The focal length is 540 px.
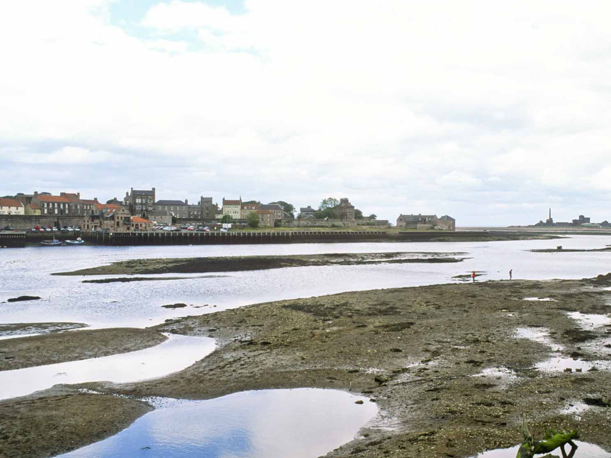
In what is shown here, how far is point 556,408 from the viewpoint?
11.5 meters

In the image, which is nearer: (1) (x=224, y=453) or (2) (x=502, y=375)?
(1) (x=224, y=453)

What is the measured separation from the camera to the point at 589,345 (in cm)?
1793

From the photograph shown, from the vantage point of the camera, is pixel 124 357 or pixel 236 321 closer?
pixel 124 357

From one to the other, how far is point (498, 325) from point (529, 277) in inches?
987

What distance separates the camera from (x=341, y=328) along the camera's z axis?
2243cm

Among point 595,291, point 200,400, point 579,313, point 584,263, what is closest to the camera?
point 200,400

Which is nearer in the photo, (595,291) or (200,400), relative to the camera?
(200,400)

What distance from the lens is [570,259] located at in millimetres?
72225

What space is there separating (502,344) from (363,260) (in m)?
51.1

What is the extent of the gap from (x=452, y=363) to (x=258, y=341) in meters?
7.87

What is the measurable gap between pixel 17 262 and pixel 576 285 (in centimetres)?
6234

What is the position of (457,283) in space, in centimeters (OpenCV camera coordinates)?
(1106, 398, 3851)

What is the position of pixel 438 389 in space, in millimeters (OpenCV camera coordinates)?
(3428, 4150, 13586)

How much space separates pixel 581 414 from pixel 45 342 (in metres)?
19.1

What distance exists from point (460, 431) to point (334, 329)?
39.4 feet

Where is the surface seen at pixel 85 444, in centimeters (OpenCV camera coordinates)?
(-455, 449, 1150)

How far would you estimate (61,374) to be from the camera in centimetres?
1753

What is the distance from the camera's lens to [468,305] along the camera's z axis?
2758cm

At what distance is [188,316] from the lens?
90.9ft

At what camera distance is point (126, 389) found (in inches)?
606

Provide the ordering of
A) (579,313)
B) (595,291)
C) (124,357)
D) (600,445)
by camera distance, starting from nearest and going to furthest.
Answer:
(600,445)
(124,357)
(579,313)
(595,291)

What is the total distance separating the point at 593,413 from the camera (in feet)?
36.6
